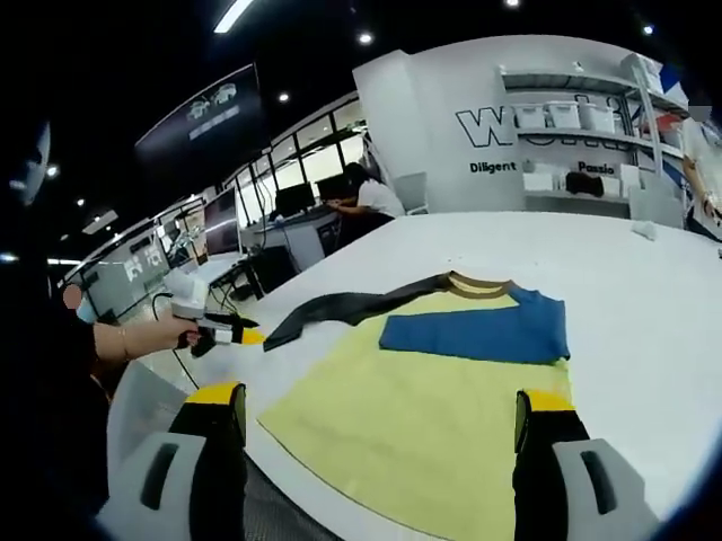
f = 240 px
(1) the depth at the brown collar near column 480, row 283?
Solution: 44.5 centimeters
(2) If I'm looking through this camera, how far away is pixel column 473, row 262?
Solution: 56.0 centimeters
(3) How far is pixel column 317, row 151 from where the picture was taken?
Solution: 373.8 centimeters
(4) Could you work out the distance between pixel column 410, row 204 and the brown collar near column 480, row 283?
Solution: 204.7 centimeters
(5) Less than 100 centimeters from the camera: is that where pixel column 410, row 204 is?
Solution: no
